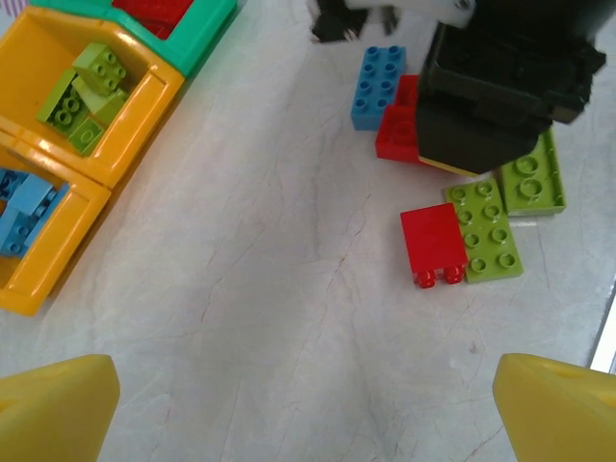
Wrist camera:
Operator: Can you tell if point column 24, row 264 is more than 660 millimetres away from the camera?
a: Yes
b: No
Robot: b
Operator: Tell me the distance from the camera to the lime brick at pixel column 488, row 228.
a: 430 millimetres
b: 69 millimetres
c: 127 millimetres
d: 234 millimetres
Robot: d
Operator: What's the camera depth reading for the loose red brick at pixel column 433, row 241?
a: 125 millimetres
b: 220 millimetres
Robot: b
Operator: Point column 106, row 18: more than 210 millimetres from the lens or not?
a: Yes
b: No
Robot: a
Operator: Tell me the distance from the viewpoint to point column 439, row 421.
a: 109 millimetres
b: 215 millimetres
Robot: b
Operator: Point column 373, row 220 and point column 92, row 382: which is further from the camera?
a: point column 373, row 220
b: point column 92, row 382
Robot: a
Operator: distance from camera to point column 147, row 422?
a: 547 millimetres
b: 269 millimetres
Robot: b
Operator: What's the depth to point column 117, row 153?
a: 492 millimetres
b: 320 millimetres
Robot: b
